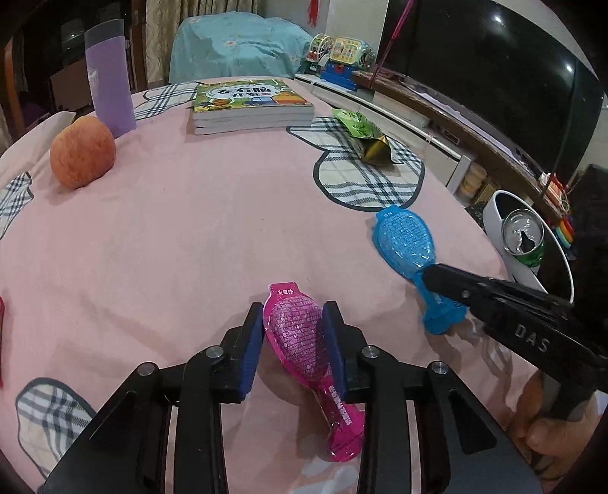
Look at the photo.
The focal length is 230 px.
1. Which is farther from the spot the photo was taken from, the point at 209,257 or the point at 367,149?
The point at 367,149
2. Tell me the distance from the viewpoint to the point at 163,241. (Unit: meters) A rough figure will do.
0.15 meters
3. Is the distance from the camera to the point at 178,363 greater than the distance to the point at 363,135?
No
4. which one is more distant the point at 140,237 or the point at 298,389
The point at 140,237
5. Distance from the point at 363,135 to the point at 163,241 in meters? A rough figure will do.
0.25 meters
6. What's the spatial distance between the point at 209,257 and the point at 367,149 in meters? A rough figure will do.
0.20 meters
